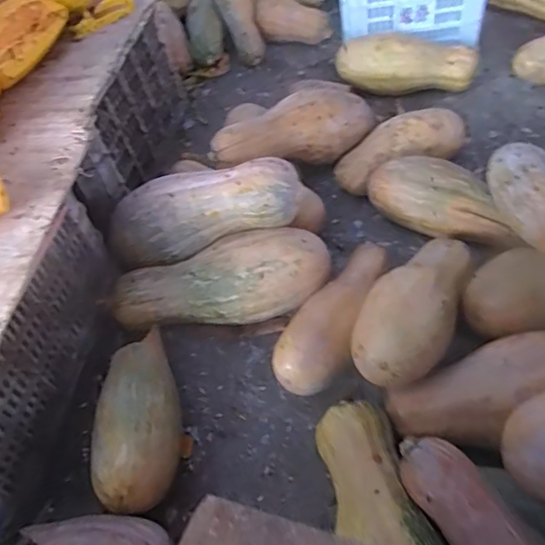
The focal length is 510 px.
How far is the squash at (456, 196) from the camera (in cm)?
92.5
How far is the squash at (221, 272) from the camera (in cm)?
87.3
